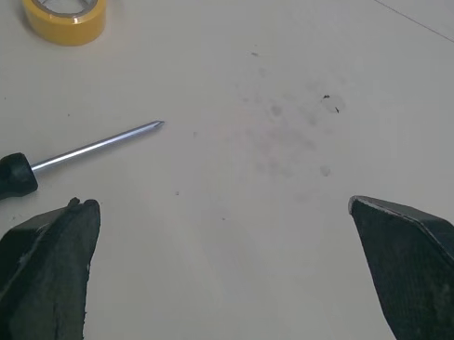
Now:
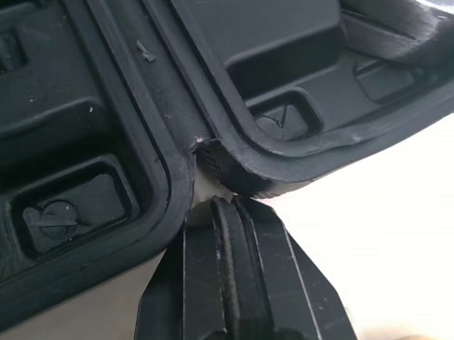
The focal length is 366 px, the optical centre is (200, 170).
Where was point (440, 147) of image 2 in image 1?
out of view
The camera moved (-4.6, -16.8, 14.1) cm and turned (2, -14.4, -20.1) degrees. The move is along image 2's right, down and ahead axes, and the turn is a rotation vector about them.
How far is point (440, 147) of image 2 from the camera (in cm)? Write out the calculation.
Same point in image 1: out of view, so can't triangulate
Depth: about 11.8 cm
